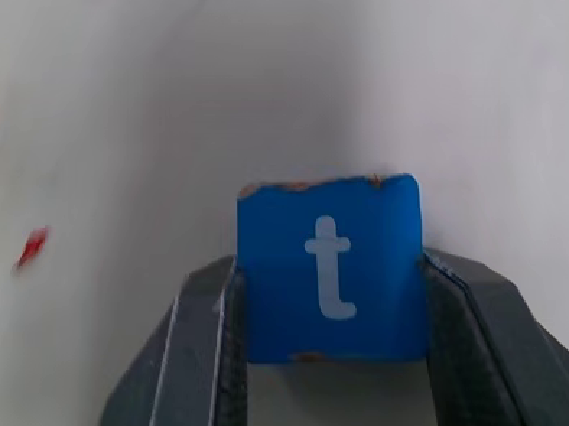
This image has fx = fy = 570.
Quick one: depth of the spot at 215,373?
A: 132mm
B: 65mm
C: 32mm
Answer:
B
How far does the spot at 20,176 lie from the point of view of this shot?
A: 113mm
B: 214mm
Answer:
A
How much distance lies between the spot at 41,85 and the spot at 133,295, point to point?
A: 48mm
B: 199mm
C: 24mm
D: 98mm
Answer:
A
